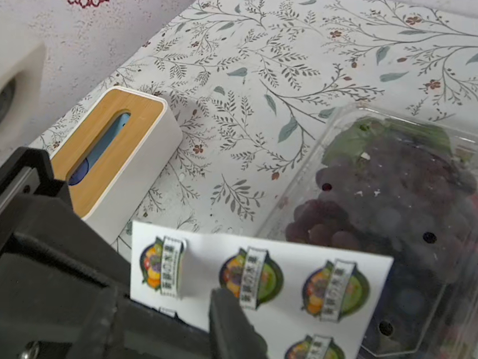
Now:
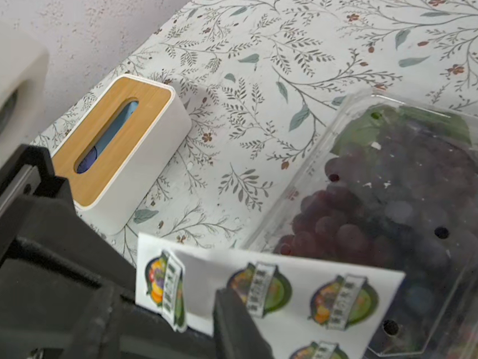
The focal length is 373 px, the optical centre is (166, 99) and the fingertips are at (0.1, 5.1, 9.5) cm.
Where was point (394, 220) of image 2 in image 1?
[384, 227]
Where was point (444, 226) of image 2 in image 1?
[431, 231]
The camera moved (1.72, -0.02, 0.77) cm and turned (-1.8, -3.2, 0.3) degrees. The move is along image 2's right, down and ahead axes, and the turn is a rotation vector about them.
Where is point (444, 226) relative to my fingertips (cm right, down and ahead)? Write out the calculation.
In image 1: (431, 231)
Lens distortion: small
Without the rotation = (431, 231) rotated by (1.8, 3.2, -0.3) degrees = (461, 222)
Disparity in x = 461 - 444 = 17 px
Pixels from centre = 461 - 166 = 295 px
Depth = (focal length · move right - pixels from centre · move ahead) / disparity = (373 · 1.72 - 295 · 0.77) / 17 = (641.56 - 227.15) / 17 = 414.41 / 17 = 24.4 cm
Right of the camera ≈ 18.2 cm
Down from the camera ≈ 7.8 cm
Offset = (right, down, depth) - fingertips = (18.2, 7.8, 24.4) - (0.1, 5.1, 9.5) = (18.1, 2.7, 14.9) cm
Is that point where the fingertips would close? no
